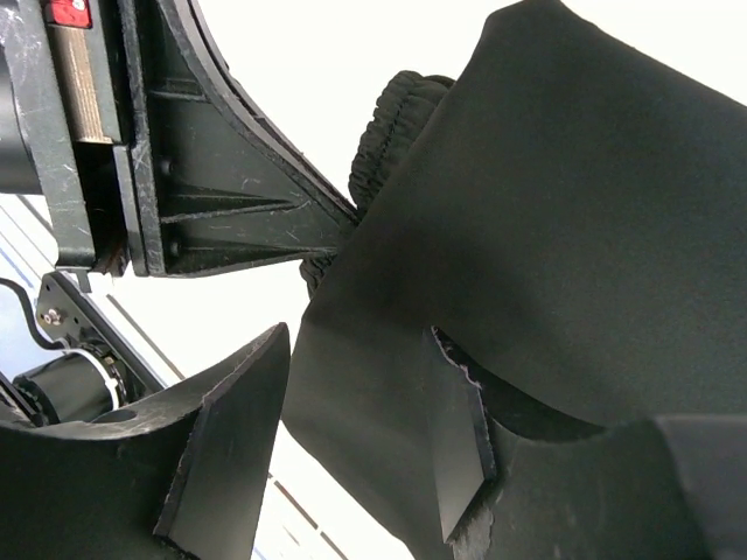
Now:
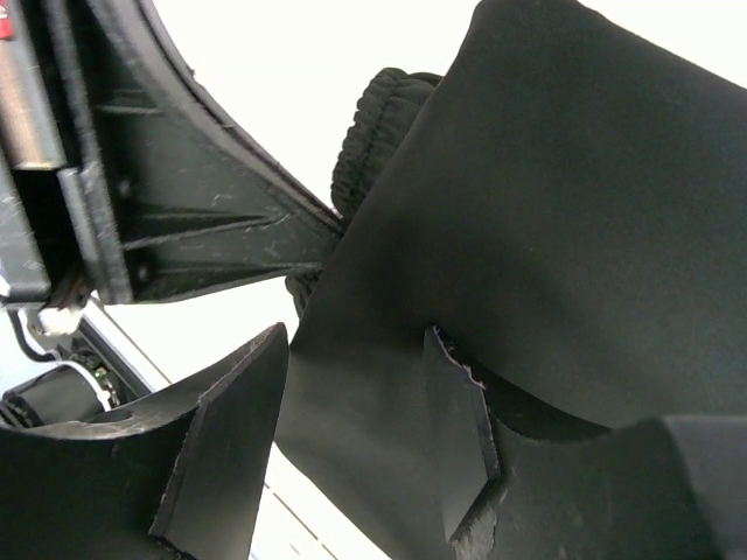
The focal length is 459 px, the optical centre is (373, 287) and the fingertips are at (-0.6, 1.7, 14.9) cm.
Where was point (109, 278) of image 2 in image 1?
[146, 249]
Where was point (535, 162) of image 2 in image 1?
[533, 160]
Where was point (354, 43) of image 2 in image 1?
[373, 46]
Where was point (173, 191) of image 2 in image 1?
[208, 173]
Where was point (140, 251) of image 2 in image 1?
[174, 227]
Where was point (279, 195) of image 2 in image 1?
[302, 181]
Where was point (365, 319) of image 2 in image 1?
[369, 309]
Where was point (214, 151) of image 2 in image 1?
[248, 137]
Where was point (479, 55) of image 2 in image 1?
[488, 60]
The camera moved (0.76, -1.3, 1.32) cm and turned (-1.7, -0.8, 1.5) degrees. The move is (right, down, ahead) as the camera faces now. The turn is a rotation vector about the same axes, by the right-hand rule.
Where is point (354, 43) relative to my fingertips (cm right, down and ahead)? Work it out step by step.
In image 1: (373, 46)
Lens distortion: small
Corrected for the turn = (373, 46) rotated by (1.7, 0.8, -1.5) degrees = (373, 28)
Parallax in x = 373 - 354 = 19 px
Pixels from centre = 373 - 373 = 0 px
Depth = (focal length * move right - pixels from centre * move ahead) / parallax = (459 * 0.76 - 0 * 1.32) / 19 = (348.84 - 0) / 19 = 348.84 / 19 = 18.4 cm
Right of the camera = (x - centre x) * depth / focal length = (354 - 373) * 18.4 / 459 = -0.8 cm
Down from the camera = (y - centre y) * depth / focal length = (43 - 287) * 18.4 / 459 = -9.8 cm
From the fingertips = (right, down, depth) - fingertips = (-0.8, -9.8, 18.4) - (-0.6, 1.7, 14.9) = (-0.2, -11.5, 3.5) cm
Between the fingers? no
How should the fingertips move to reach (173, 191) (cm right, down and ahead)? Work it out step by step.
In image 1: (208, 173)
Lens distortion: small
Corrected for the turn = (208, 173) rotated by (1.7, 0.8, -1.5) degrees = (211, 163)
Parallax in x = 211 - 173 = 38 px
Pixels from centre = 211 - 373 = -162 px
Depth = (focal length * move right - pixels from centre * move ahead) / parallax = (459 * 0.76 - (-162) * 1.32) / 38 = (348.84 - (-213.84)) / 38 = 562.68 / 38 = 14.8 cm
Right of the camera = (x - centre x) * depth / focal length = (173 - 373) * 14.8 / 459 = -6.4 cm
Down from the camera = (y - centre y) * depth / focal length = (191 - 287) * 14.8 / 459 = -3.1 cm
From the fingertips = (right, down, depth) - fingertips = (-6.4, -3.1, 14.8) - (-0.6, 1.7, 14.9) = (-5.8, -4.8, -0.1) cm
Between the fingers? no
